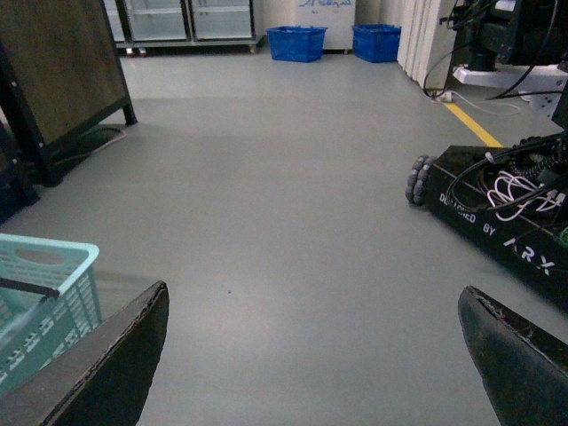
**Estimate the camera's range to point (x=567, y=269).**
Depth: 674 mm.

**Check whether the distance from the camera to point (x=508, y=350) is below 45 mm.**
No.

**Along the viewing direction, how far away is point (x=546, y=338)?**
Looks like 75 mm.

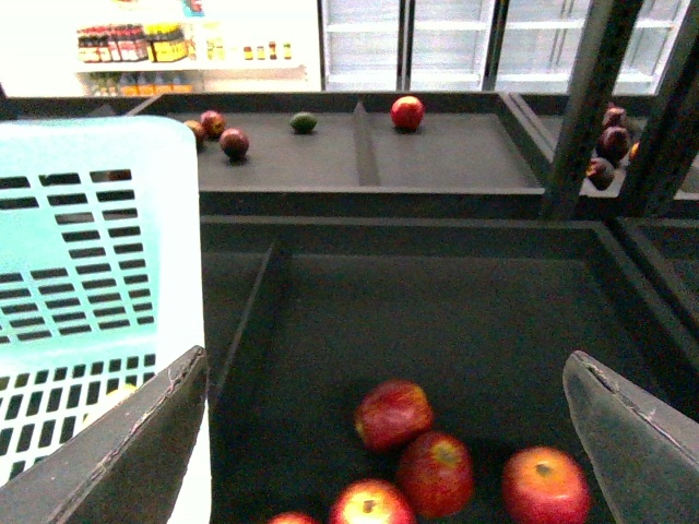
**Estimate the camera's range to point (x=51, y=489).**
Depth: 60 mm.

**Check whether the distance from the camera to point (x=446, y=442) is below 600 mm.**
Yes.

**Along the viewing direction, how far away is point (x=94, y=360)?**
Looks like 375 mm.

